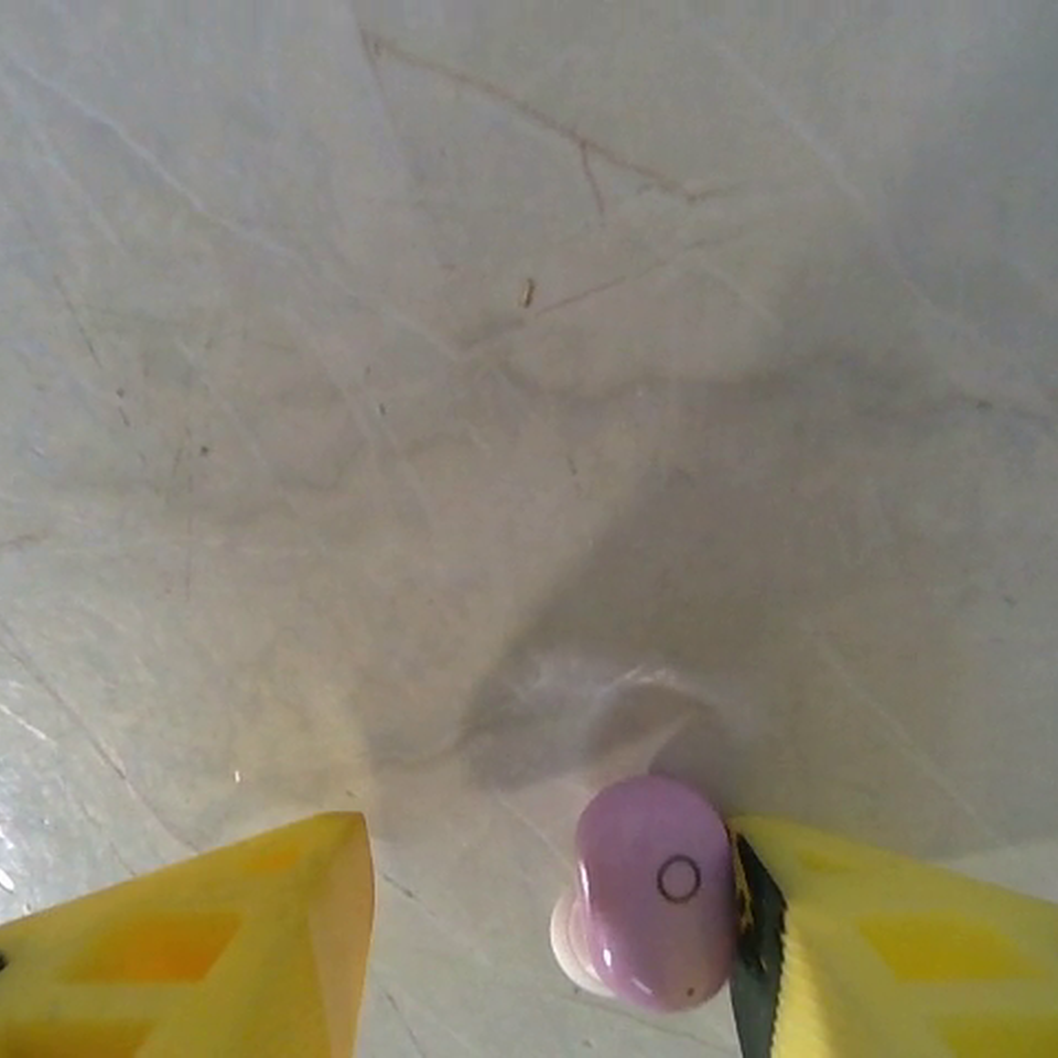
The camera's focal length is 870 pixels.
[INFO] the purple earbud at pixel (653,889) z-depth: 3.3 inches
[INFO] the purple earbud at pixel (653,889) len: 0.9 inches
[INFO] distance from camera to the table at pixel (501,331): 2.8 inches
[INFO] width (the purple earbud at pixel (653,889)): 0.6 inches
